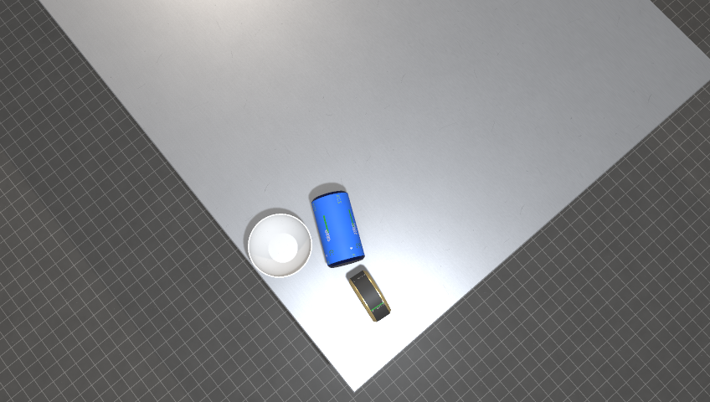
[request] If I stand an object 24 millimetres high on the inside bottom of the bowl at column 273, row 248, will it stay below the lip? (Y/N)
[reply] Y.
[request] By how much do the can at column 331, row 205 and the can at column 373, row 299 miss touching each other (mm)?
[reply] 18 millimetres.
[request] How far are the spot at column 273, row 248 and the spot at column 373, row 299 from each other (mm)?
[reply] 213 millimetres.
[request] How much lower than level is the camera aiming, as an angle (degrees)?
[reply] 79 degrees.
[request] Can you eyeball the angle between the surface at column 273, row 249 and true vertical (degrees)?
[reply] 89 degrees.
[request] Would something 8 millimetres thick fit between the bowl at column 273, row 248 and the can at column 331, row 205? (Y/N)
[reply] Y.
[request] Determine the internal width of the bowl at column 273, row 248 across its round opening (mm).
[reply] 106 millimetres.
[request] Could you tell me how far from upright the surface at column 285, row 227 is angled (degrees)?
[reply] 42 degrees.
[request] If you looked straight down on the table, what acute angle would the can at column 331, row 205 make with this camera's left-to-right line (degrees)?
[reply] 75 degrees.
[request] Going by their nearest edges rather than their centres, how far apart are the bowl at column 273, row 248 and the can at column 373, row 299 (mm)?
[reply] 76 millimetres.
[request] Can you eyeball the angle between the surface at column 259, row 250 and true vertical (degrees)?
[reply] 39 degrees.
